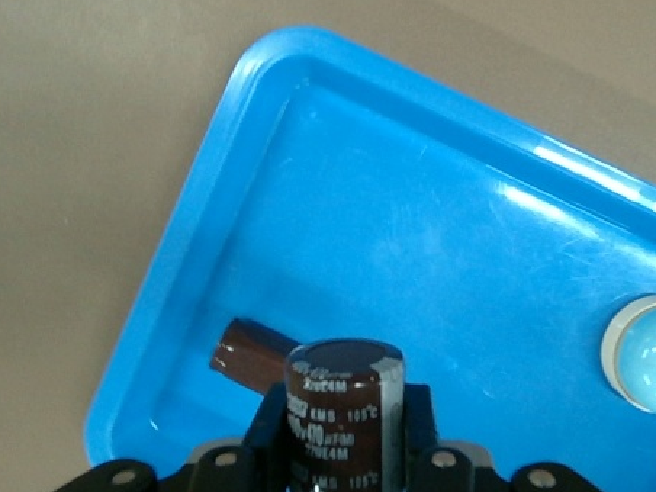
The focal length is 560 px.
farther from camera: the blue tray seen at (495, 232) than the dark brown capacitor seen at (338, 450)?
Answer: yes
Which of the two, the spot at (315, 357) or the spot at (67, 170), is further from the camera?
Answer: the spot at (67, 170)
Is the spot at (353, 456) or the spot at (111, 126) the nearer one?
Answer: the spot at (353, 456)
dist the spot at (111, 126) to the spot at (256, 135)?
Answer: 8.4 cm
